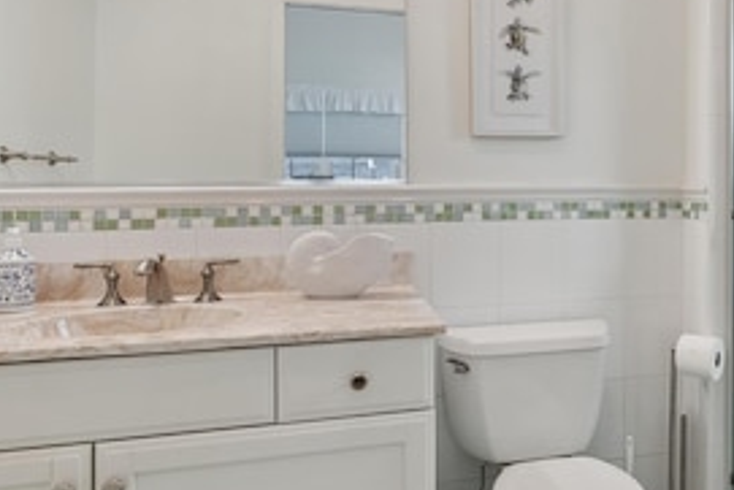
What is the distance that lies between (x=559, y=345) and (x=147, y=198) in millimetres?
1099

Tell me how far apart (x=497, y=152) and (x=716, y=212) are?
690 millimetres

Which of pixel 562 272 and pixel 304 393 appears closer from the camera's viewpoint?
pixel 304 393

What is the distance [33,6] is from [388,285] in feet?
3.58

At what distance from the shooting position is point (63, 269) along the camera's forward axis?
1.98m

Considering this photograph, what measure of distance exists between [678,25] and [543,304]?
97 cm

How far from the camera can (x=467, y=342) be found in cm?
185

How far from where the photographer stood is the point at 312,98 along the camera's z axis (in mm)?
1986

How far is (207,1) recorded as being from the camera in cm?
197

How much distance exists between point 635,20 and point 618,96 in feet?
0.80

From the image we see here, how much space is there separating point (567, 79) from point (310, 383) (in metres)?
1.16

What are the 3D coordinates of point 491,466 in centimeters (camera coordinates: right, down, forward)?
(38, 64, 211)

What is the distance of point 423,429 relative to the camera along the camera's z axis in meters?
1.54

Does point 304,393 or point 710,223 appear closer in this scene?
point 304,393

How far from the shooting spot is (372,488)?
60.6 inches

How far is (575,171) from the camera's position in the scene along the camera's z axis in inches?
82.0

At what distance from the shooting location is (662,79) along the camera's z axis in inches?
81.6

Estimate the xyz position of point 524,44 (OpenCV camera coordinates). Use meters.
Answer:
(0.46, -0.58, 2.01)

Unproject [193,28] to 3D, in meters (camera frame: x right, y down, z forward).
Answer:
(-0.41, -0.56, 1.97)

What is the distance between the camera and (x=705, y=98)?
1.97 meters

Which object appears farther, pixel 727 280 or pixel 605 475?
pixel 727 280
